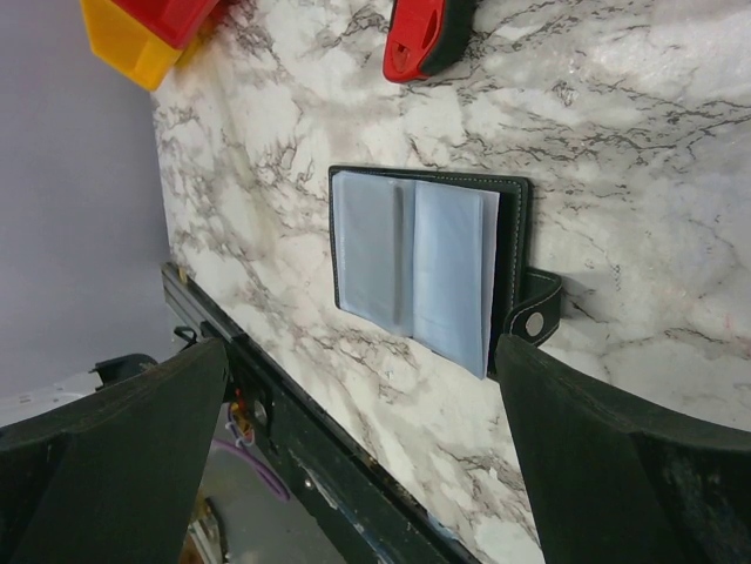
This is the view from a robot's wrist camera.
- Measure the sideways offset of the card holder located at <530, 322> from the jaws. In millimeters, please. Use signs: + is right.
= 67
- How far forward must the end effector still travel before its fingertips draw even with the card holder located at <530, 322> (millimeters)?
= 25
